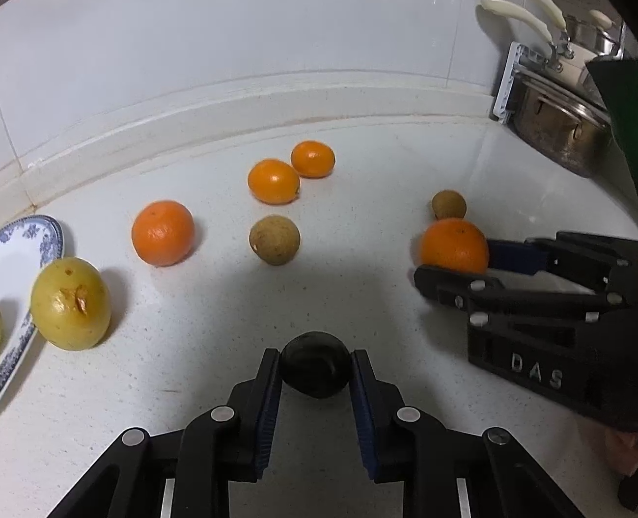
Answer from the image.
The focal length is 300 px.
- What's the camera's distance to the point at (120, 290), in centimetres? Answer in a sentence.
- In this image, the depth of the point at (120, 290) is roughly 15.4 cm.
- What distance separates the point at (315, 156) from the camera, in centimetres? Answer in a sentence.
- Along the camera's viewing axis, the point at (315, 156) is 22.5 cm out.
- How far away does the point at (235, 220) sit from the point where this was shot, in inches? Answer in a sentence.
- The point at (235, 220) appears at a camera distance of 7.9 in.
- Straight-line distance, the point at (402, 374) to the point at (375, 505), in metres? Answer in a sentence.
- The real-world distance between the point at (402, 374) and the point at (375, 505) is approximately 0.062 m.
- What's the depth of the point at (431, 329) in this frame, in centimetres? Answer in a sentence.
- From where the picture was taken, the point at (431, 329) is about 14.8 cm away.
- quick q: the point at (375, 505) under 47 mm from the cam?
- No
